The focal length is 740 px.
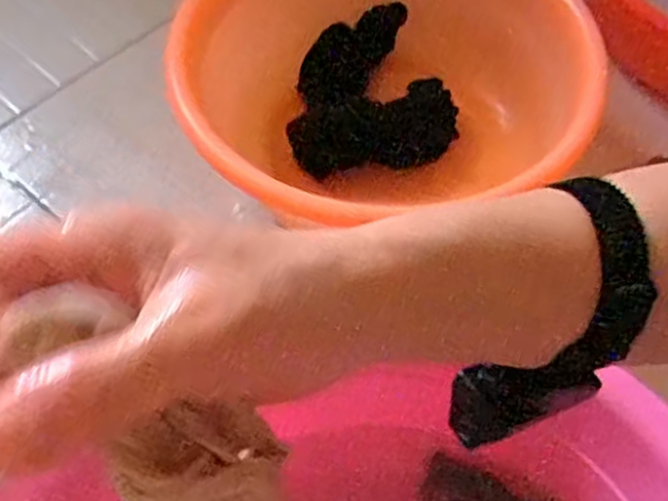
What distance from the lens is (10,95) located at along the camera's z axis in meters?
0.798

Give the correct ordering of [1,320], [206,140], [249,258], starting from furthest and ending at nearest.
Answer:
[206,140], [249,258], [1,320]

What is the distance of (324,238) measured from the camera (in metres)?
0.224

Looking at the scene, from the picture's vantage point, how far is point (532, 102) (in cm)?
72.4

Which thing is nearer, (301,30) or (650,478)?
(650,478)

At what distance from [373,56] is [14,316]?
2.021 feet

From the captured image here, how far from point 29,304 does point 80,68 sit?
0.680 m

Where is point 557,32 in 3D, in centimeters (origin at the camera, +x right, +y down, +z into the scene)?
(21.2, -20.7, 69.4)

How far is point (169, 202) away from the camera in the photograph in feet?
2.295

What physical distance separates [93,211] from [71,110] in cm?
13.4

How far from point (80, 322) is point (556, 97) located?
0.612 m

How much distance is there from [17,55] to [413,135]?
42.9 cm

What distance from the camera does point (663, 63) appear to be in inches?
28.55

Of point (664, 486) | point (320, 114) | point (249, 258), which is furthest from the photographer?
point (320, 114)

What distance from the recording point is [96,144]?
77.1 cm

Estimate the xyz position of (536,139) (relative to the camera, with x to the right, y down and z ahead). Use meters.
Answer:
(0.202, -0.111, 0.730)

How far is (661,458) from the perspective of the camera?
1.374 ft

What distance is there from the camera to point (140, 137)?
2.496ft

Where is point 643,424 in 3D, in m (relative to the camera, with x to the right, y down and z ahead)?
(0.186, 0.105, 0.428)

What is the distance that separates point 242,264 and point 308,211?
36.0 centimetres

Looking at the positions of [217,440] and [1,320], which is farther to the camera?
[217,440]

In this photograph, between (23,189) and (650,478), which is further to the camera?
(23,189)

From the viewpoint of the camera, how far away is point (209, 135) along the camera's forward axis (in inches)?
23.24
